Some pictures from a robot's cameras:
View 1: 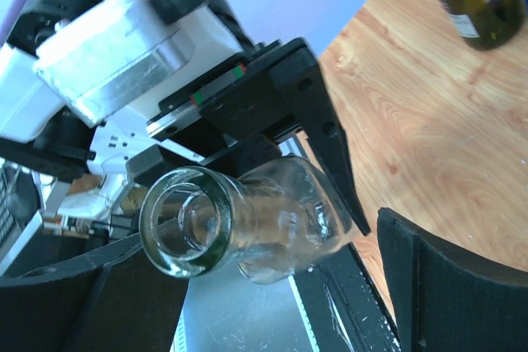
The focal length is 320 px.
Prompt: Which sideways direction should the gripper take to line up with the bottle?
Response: Right.

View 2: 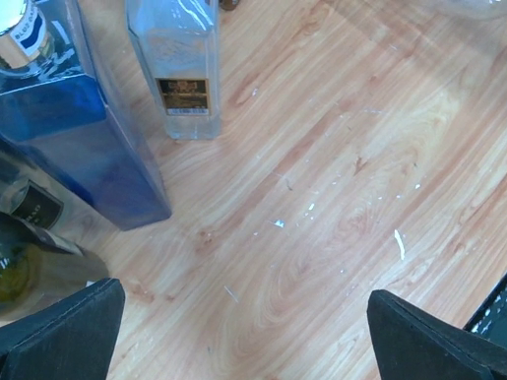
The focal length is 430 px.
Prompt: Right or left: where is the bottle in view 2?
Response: Left.

